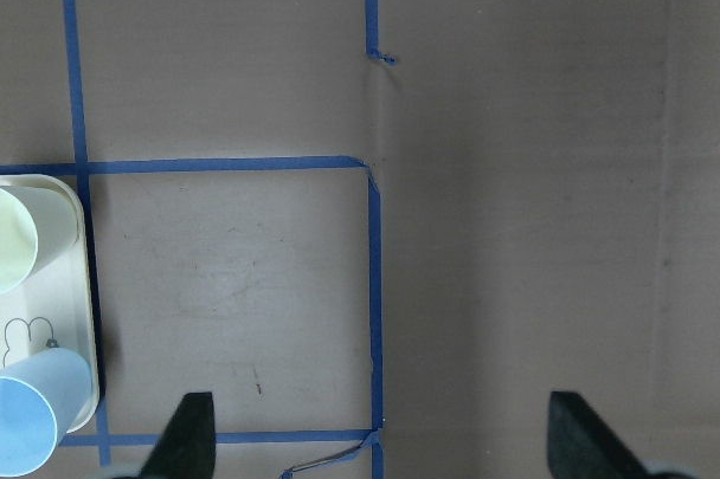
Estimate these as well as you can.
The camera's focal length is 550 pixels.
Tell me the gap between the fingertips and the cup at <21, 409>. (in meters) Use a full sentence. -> The distance separating the cup at <21, 409> from the fingertips is 0.417 metres.
